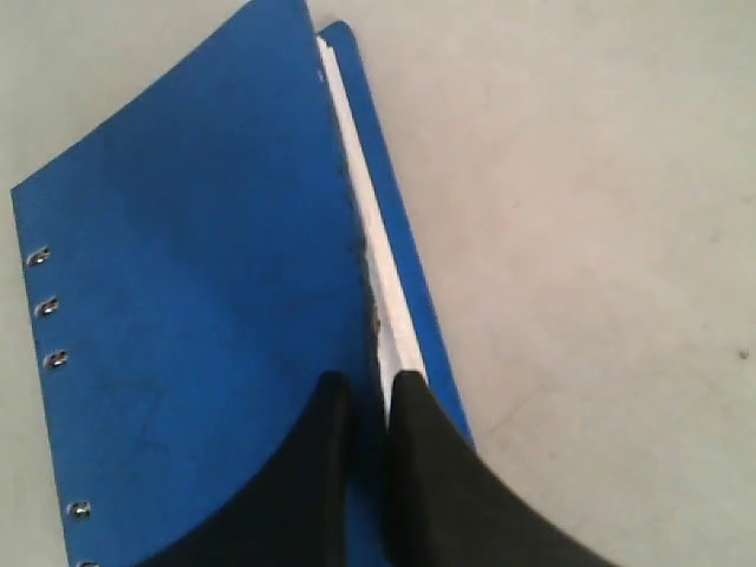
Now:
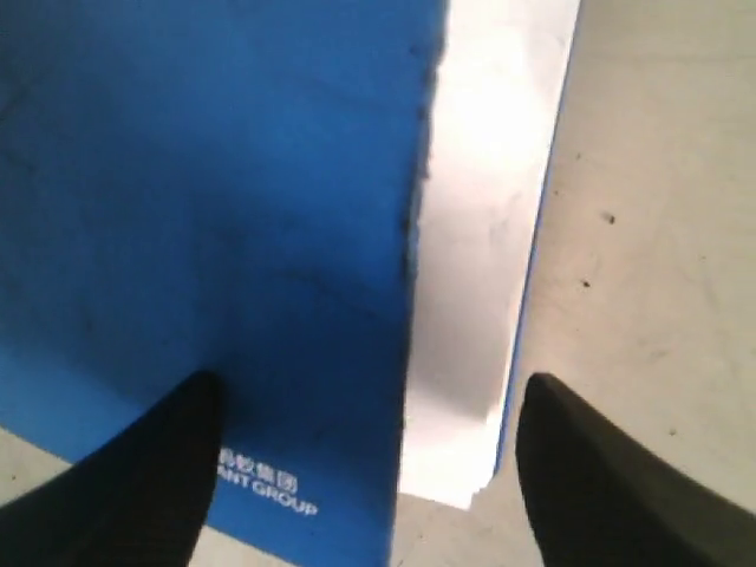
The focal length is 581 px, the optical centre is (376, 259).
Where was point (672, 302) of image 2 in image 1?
out of view
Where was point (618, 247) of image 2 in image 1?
out of view
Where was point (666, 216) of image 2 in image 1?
out of view
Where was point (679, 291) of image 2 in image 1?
out of view
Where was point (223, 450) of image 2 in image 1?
on the gripper
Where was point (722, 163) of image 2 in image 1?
out of view
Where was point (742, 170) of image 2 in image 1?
out of view
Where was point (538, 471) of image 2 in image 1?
on the gripper
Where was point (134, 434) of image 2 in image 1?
on the gripper
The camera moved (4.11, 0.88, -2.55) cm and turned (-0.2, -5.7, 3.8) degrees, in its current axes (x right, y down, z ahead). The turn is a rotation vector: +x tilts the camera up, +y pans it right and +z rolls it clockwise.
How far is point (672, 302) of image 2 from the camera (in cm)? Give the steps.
In image 1: out of view, so can't triangulate
Depth by eye: about 12.7 cm
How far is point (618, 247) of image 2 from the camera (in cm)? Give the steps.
In image 1: out of view, so can't triangulate
Depth by eye: about 13.4 cm
